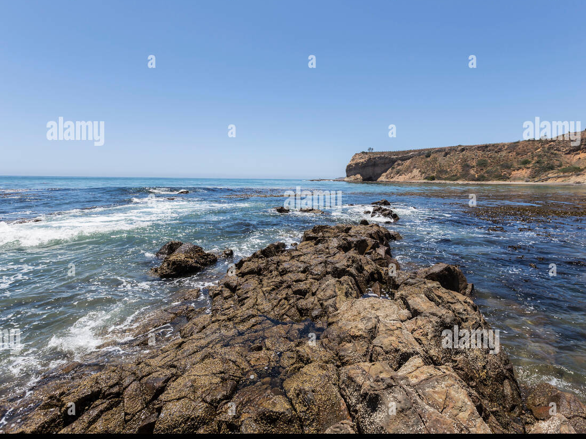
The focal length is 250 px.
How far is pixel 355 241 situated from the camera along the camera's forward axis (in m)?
12.7

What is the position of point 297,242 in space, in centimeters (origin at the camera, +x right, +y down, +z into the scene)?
(40, 161, 1699)

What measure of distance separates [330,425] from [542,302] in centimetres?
899

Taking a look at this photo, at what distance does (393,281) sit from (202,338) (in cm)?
668

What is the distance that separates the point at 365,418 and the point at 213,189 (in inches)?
3090

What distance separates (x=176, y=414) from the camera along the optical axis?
3.76 m

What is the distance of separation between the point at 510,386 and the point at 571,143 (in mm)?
105405

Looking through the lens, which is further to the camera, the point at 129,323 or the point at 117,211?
the point at 117,211

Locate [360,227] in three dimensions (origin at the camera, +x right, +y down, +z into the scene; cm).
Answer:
(467, 61, 1636)

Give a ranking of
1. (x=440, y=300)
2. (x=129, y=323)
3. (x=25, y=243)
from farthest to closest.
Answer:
(x=25, y=243)
(x=129, y=323)
(x=440, y=300)

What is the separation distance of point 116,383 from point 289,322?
3.82 metres

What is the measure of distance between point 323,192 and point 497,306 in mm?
56680

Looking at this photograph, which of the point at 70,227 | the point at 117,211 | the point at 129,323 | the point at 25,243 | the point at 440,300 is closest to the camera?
the point at 440,300

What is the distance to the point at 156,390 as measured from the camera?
14.3 ft

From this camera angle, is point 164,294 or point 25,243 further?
point 25,243

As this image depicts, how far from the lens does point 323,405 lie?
12.2 feet

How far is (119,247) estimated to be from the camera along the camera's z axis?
16.1m

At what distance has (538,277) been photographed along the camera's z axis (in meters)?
9.48

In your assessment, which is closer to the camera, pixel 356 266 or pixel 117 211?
pixel 356 266

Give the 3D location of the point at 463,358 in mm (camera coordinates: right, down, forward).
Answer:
(3383, 2761, 4540)

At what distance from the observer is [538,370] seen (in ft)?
16.1

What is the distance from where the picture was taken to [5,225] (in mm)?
21263

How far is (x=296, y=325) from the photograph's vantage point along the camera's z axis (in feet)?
21.7
